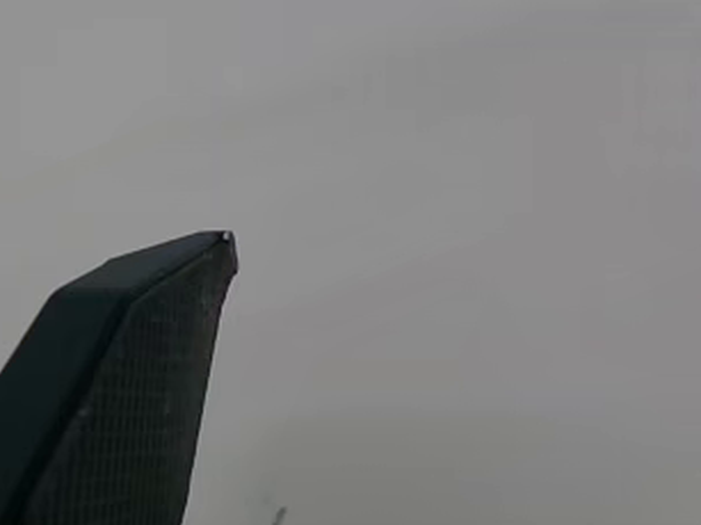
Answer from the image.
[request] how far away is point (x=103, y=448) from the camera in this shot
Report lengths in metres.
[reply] 0.072 metres.
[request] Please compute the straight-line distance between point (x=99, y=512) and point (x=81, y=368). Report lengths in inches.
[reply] 0.4 inches.
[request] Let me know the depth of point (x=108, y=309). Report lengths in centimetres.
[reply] 7.8 centimetres.
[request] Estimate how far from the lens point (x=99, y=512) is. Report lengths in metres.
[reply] 0.071 metres.
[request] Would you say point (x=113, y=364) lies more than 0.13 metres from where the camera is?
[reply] No.
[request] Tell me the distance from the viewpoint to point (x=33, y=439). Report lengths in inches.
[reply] 2.6 inches.
